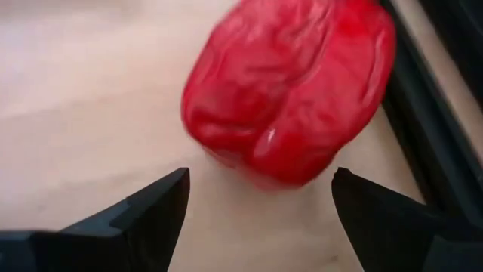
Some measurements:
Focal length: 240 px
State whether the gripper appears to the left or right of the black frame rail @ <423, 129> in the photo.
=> left
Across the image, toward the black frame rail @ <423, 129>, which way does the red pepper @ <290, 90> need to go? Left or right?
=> right
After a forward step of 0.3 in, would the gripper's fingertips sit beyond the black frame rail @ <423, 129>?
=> no
